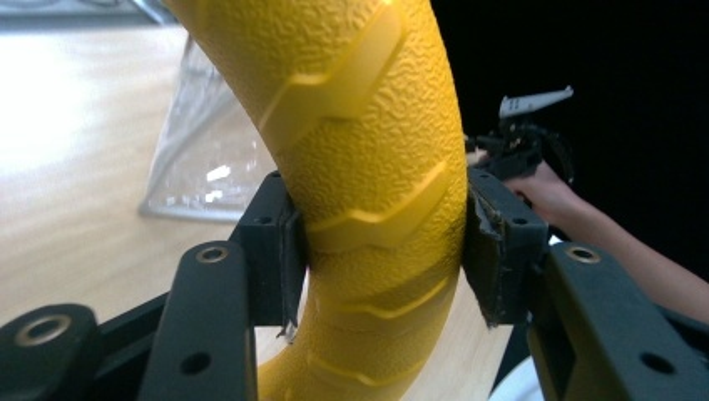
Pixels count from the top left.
Can you tell how far the point at (470, 328) is from the camera (inches)? -> 14.3 inches
Estimate the distance that separates the point at (122, 333) and the point at (47, 221). [inches] -> 10.7 inches
I'd like the distance from the camera to the point at (66, 294). [inches] -> 9.5 inches
Estimate, in the real 3D scene, the distance from the point at (66, 294) to the point at (164, 94). [inches] -> 10.1 inches
Please verify whether the lens is less than 1.3 inches from the point at (387, 161). (Y/N) -> N
